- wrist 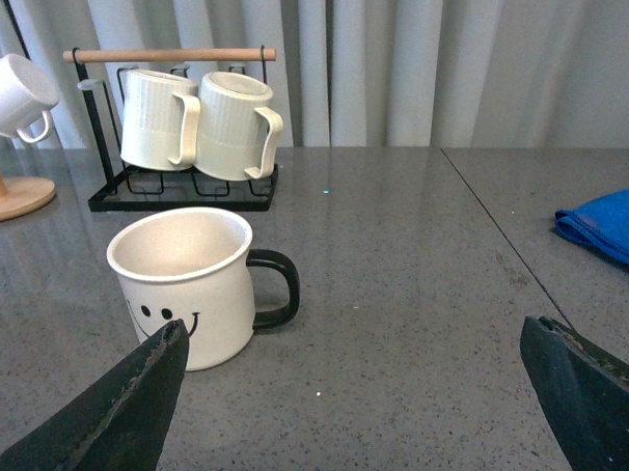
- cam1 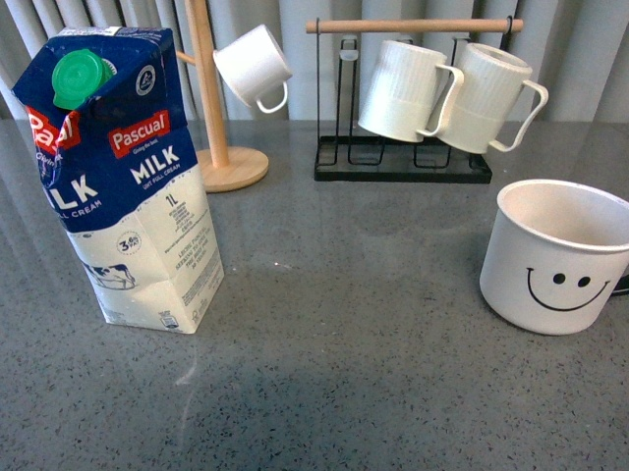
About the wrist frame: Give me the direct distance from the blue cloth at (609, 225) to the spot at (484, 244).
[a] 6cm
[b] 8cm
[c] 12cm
[c] 12cm
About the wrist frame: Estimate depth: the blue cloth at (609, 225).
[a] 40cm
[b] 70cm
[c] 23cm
[a] 40cm
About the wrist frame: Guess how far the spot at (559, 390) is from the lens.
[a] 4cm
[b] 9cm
[b] 9cm
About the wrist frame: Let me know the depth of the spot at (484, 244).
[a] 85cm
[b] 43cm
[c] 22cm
[b] 43cm
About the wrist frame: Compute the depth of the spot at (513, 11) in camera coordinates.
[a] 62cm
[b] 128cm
[a] 62cm
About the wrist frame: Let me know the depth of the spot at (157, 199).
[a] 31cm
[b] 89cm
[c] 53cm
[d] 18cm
[c] 53cm
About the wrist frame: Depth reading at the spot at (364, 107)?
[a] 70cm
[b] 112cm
[a] 70cm
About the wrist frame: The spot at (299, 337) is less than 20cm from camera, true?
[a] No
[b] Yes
[a] No
